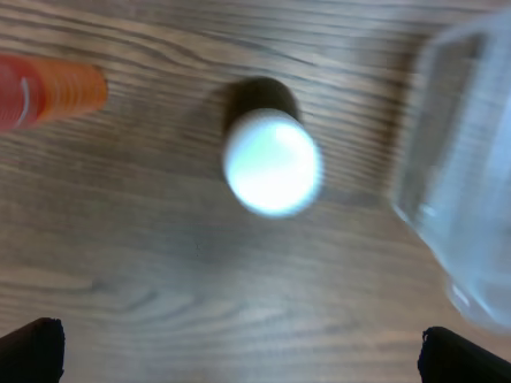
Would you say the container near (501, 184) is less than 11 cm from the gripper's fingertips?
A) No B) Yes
A)
